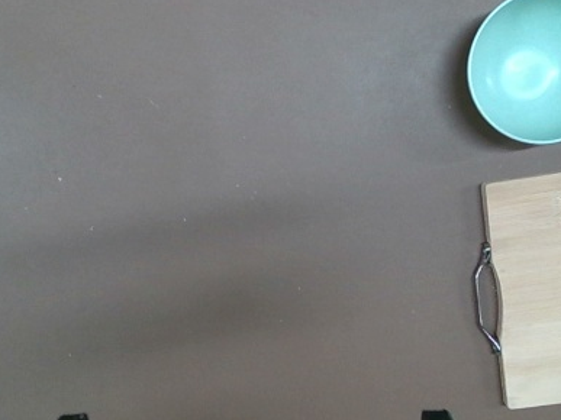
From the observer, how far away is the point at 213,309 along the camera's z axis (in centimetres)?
58.3

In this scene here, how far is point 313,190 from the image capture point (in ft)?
1.835

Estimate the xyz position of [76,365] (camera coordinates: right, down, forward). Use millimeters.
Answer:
(-219, 167, 603)

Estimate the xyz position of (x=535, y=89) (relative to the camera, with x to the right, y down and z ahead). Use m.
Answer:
(0.241, -0.114, 0.522)

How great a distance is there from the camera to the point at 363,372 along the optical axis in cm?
58.0

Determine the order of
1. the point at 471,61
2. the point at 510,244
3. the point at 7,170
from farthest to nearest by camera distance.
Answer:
the point at 7,170 > the point at 510,244 > the point at 471,61

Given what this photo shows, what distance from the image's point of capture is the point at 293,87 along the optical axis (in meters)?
0.547

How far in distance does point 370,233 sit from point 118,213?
25.7cm

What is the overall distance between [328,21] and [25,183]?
1.136 feet

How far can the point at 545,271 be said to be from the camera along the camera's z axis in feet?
1.780

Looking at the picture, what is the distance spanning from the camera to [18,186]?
0.581 m

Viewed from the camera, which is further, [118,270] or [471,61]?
[118,270]

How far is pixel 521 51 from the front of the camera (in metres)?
0.517

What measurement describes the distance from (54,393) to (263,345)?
235mm

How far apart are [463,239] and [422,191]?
0.063 m

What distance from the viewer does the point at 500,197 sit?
1.761 feet

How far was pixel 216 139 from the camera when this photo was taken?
56.0cm

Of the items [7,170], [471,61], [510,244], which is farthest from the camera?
[7,170]

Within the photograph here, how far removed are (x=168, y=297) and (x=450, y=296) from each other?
11.36 inches

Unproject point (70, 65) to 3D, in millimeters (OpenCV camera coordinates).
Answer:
(-208, -143, 560)

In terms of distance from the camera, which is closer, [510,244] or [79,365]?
[510,244]

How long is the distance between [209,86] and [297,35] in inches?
3.89

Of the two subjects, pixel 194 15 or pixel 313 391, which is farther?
pixel 313 391
